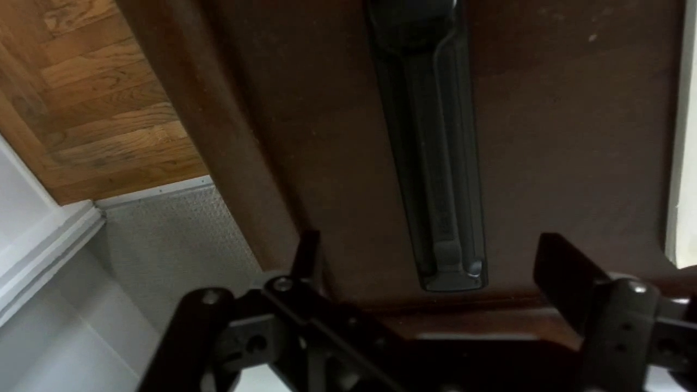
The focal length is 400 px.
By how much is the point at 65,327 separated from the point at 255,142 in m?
1.46

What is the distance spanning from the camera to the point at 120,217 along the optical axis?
131.6cm

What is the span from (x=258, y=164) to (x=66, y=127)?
3.905ft

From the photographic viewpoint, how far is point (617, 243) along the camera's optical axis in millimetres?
265

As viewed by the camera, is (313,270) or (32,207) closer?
(313,270)

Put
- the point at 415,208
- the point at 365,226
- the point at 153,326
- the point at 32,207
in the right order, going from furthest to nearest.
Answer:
the point at 153,326, the point at 32,207, the point at 365,226, the point at 415,208

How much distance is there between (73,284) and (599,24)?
1630 mm

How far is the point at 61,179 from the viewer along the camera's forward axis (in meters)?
1.28

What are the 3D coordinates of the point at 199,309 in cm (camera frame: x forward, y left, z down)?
(10.2, 3.9, 2.9)

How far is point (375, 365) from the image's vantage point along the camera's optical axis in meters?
0.08

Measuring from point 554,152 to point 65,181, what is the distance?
1.46 m

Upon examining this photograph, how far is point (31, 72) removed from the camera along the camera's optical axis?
106.7 cm

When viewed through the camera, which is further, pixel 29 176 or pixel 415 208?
pixel 29 176

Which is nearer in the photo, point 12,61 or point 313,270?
point 313,270

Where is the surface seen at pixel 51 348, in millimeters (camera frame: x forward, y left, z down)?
(1268, 951, 479)

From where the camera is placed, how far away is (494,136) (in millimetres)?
239

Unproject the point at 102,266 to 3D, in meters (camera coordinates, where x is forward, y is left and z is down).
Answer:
(1.478, 0.922, 0.256)

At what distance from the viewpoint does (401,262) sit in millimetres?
308

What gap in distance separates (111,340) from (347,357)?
5.625ft

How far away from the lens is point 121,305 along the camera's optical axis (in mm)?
1532

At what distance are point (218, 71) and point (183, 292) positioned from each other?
143.8cm

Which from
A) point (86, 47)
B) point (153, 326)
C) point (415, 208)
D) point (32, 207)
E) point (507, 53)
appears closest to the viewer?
point (507, 53)

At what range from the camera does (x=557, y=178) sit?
24.8cm
